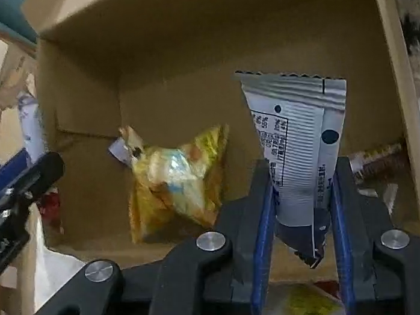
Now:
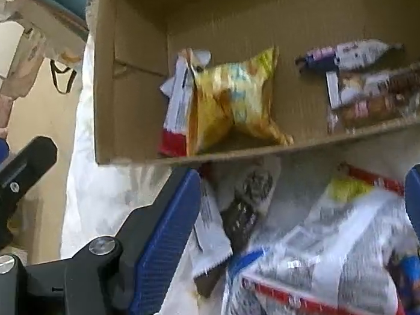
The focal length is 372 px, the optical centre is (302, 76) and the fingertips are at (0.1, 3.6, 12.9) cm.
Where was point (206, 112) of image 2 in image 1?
[145, 203]
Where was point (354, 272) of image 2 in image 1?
out of view
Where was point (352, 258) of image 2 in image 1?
out of view
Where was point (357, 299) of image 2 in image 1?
out of view
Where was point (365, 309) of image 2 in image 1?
out of view
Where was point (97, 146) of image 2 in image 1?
[45, 228]
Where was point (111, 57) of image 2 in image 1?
[54, 127]
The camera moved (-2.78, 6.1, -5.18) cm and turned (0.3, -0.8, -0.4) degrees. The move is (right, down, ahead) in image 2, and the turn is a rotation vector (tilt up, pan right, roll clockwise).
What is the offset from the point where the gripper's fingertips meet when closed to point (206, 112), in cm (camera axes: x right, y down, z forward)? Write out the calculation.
Same point in image 1: (145, 203)
Lens distortion: too large to triangulate
Estimated depth ≈ 28.8 cm
Right of the camera ≈ -7.7 cm
Down from the camera ≈ 2.9 cm
From the fingertips = (right, down, depth) - fingertips = (-7.7, 2.9, 28.8) - (0.1, 3.6, 12.9) = (-7.8, -0.7, 15.9) cm
If I closed now, would that point be between the fingertips? no
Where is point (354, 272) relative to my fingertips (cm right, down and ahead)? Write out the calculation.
Same point in image 1: out of view, so can't triangulate
Estimated depth ≈ 17.0 cm
Right of the camera ≈ 2.7 cm
Down from the camera ≈ 10.1 cm
From the fingertips = (right, down, depth) - fingertips = (2.7, 10.1, 17.0) - (0.1, 3.6, 12.9) = (2.6, 6.5, 4.1) cm
If I closed now, would that point be between the fingertips? no
